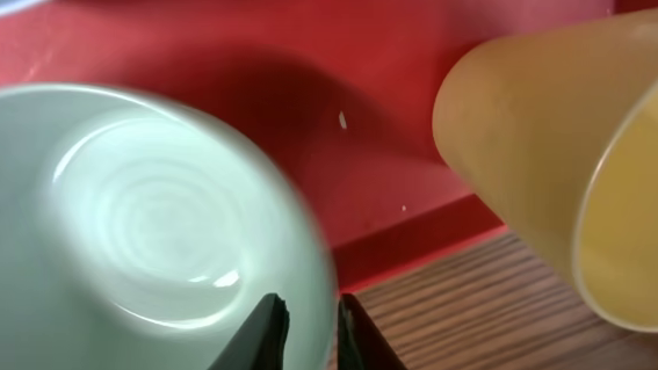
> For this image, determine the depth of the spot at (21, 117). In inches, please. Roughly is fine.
4 in
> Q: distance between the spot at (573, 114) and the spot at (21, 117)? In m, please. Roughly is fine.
0.14 m
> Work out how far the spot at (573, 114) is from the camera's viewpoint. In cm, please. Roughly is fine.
8 cm
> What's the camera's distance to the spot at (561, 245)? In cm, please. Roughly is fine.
8 cm
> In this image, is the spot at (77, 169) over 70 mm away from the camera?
yes
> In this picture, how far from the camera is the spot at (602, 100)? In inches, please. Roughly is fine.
3 in
